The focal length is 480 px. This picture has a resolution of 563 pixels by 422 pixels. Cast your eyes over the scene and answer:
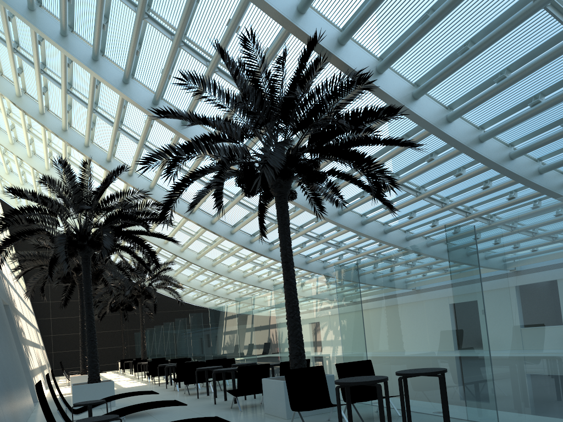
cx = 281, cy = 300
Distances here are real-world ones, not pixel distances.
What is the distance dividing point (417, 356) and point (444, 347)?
0.64m

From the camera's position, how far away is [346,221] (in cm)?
1626

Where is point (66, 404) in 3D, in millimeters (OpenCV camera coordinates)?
(-4342, 2104, 9694)

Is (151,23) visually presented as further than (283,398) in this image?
Yes

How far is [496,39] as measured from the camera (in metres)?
8.13

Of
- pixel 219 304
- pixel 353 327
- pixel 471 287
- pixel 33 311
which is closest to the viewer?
pixel 471 287

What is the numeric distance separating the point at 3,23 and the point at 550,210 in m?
16.0

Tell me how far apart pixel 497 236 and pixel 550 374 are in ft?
5.87

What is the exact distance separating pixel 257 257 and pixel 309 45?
15.0 m

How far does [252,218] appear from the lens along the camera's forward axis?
61.5 ft

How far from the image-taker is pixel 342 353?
964 centimetres

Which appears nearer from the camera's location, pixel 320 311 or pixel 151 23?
pixel 320 311

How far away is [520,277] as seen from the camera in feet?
19.0

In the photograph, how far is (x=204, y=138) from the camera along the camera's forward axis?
9.36 metres

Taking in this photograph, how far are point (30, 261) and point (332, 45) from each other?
1438 centimetres

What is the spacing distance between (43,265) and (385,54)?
560 inches

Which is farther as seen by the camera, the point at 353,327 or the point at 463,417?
the point at 353,327

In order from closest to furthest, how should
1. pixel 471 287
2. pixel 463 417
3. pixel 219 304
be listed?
pixel 471 287
pixel 463 417
pixel 219 304

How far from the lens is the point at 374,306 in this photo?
28.1 feet

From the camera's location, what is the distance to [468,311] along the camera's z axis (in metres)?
6.20

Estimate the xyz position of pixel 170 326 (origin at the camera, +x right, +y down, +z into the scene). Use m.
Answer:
(-5.65, 1.35, 24.35)

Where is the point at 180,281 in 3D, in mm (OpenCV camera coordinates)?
(-6773, -1245, 32177)

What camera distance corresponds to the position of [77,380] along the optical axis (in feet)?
57.5
